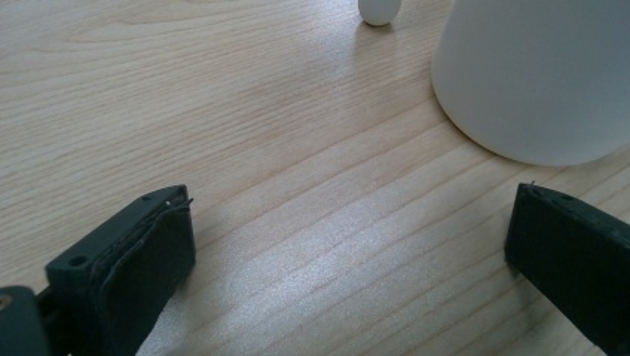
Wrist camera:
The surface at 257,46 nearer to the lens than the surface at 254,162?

No.

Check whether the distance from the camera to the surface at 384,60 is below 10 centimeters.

No.

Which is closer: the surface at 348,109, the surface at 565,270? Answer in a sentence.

The nearer one is the surface at 565,270.

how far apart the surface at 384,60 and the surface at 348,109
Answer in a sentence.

I get 2.9 centimeters.

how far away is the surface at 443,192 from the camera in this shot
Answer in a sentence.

That's 10.6 centimeters.

